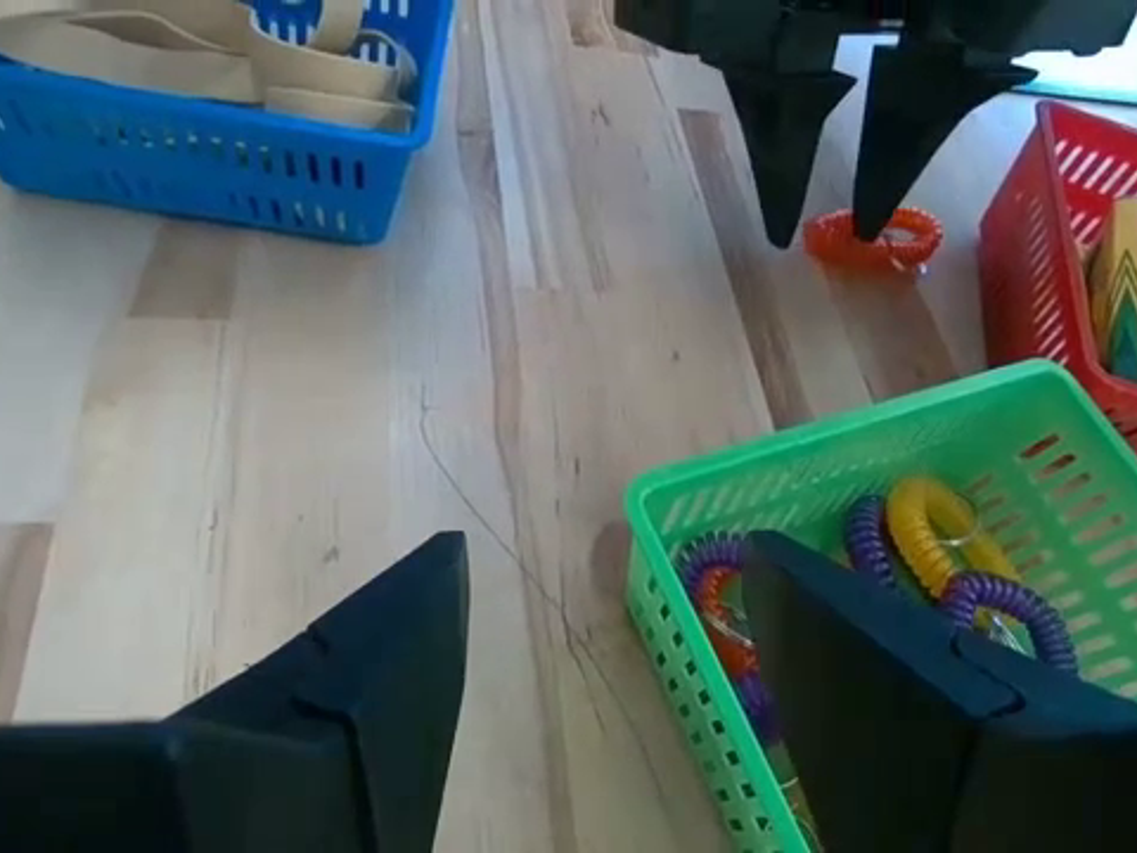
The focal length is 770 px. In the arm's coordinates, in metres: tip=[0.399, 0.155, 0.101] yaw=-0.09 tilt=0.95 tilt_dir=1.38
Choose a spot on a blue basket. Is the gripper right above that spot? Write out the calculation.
Blue basket: at (84, 140)
Where the gripper would land: (533, 727)
Offset right in the image ~ -0.144 m
Offset up in the image ~ 0.155 m
Image right, in the arm's axes = (cos(yaw), sin(yaw)) = (cos(-0.09), sin(-0.09)) = (0.996, -0.090)
Image up, in the arm's axes = (-sin(yaw), cos(yaw)) = (0.090, 0.996)
Move = offset right * image right + offset up * image up = -0.144 * (0.996, -0.090) + 0.155 * (0.090, 0.996) = (-0.129, 0.167) m
Goal = tip + move = (0.399, 0.155) + (-0.129, 0.167) = (0.270, 0.322) m
Distance to move = sqrt((-0.129)**2 + 0.167**2) = 0.211 m
Lined up (within 0.02 m)? 0.211 >= 0.02, so no
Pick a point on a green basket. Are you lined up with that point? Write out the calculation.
Green basket: at (1003, 430)
Where the gripper would land: (533, 727)
Offset right in the image ~ 0.143 m
Offset up in the image ~ 0.085 m
Image right, in the arm's axes = (cos(yaw), sin(yaw)) = (cos(-0.09), sin(-0.09)) = (0.996, -0.090)
Image up, in the arm's axes = (-sin(yaw), cos(yaw)) = (0.090, 0.996)
Move = offset right * image right + offset up * image up = 0.143 * (0.996, -0.090) + 0.085 * (0.090, 0.996) = (0.150, 0.072) m
Goal = tip + move = (0.399, 0.155) + (0.150, 0.072) = (0.549, 0.227) m
Distance to move = sqrt(0.150**2 + 0.072**2) = 0.166 m
Lined up (within 0.02 m)? 0.166 >= 0.02, so no
